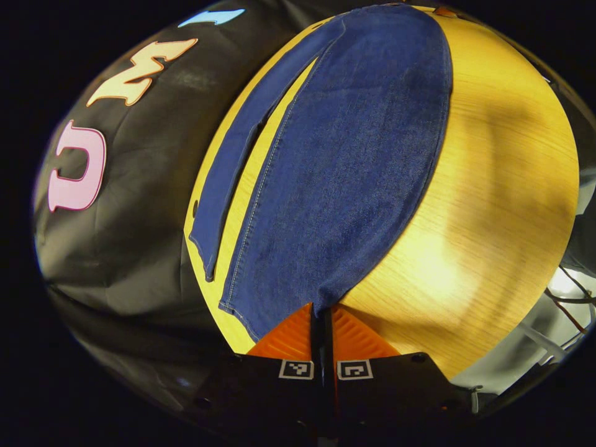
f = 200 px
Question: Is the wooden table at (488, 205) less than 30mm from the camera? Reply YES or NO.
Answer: NO

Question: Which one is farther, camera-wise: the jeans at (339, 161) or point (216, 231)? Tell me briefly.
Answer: Looks like point (216, 231).

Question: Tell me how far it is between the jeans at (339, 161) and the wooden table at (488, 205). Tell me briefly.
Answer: Estimated: 118mm.

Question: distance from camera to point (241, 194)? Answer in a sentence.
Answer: It's 291mm away.

